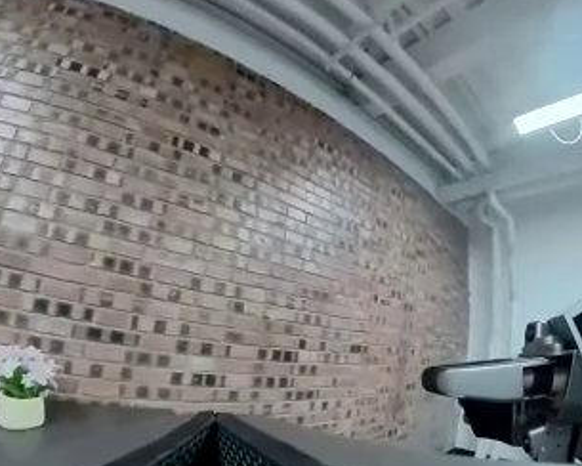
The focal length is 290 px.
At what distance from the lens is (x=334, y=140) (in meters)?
1.729

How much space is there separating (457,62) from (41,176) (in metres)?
2.175

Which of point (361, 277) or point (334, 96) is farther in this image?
point (334, 96)

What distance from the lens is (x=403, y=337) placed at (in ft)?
6.116

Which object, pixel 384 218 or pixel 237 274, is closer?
pixel 237 274

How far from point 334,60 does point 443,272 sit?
1911mm

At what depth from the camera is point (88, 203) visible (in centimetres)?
79.3

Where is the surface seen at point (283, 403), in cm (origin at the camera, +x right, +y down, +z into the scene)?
(-0.6, 74.9, 115.2)

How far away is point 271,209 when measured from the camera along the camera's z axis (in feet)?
4.266

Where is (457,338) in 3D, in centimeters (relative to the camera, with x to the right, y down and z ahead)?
(158.4, 93.9, 252.3)

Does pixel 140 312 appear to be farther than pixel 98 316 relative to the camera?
Yes

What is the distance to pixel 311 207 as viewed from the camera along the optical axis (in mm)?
1477

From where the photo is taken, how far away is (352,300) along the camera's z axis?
1.556 meters

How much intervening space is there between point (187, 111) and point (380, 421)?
200.5 centimetres

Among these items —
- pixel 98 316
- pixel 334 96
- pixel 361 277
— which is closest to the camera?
pixel 98 316

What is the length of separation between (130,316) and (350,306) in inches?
44.00

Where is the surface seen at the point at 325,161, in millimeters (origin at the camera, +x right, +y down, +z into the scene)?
(196, -397, 1626)

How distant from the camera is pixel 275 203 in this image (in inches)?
52.01

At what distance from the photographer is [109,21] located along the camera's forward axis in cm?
94.5

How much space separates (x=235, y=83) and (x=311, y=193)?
66.5 centimetres

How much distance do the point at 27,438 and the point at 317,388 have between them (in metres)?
1.206

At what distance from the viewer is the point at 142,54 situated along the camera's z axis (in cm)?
102.1

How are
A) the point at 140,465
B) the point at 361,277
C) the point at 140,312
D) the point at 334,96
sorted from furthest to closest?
1. the point at 334,96
2. the point at 361,277
3. the point at 140,312
4. the point at 140,465
